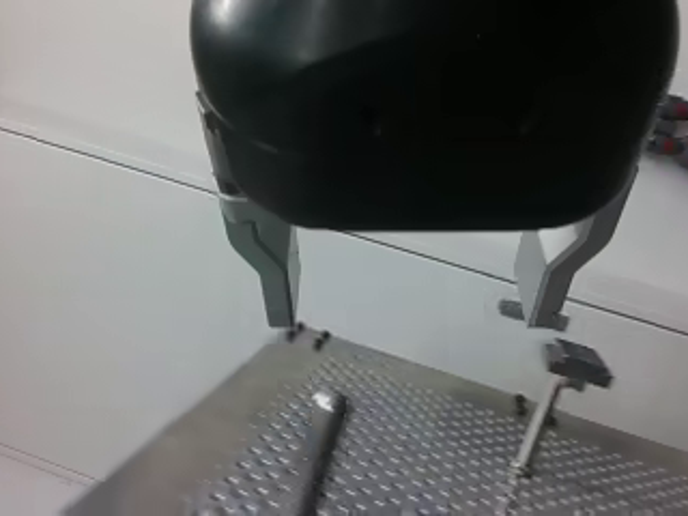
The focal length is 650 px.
Depth estimate for the block-headed post at pixel <575, 362>, please. [feet] Tell me briefly.
Looks like 1.5 feet.
Work out how far the spot at pixel <72, 321> is from the block-headed post at pixel <575, 362>. [feet] Tell me briefly.
About 3.6 feet, straight-line.
The plain post at pixel <321, 428> and the spot at pixel <618, 271>: distance (feet)? Tell me briefly.
About 4.0 feet apart.
What's the z-distance of the plain post at pixel <321, 428> from the camera (feet)? Tell me briefly.
The depth is 0.6 feet.
Need the camera-distance difference: the spot at pixel <61, 115> minus the spot at pixel <618, 271>. [feet] Tell me briefly.
I'd say 0.8 feet.
Is the spot at pixel <366, 400> farther from the camera than the spot at pixel <639, 261>?
no
